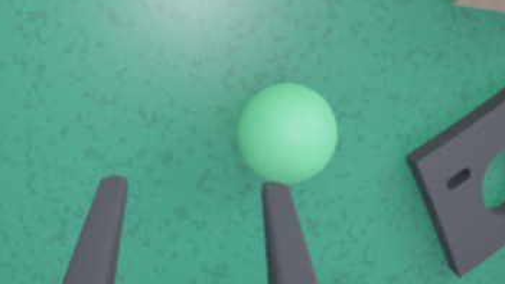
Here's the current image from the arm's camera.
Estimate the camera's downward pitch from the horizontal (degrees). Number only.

75

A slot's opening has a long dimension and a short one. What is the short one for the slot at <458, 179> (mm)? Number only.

6

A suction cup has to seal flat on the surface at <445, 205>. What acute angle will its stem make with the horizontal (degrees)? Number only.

90

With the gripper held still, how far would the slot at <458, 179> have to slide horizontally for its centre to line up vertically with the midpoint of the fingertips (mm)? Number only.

128

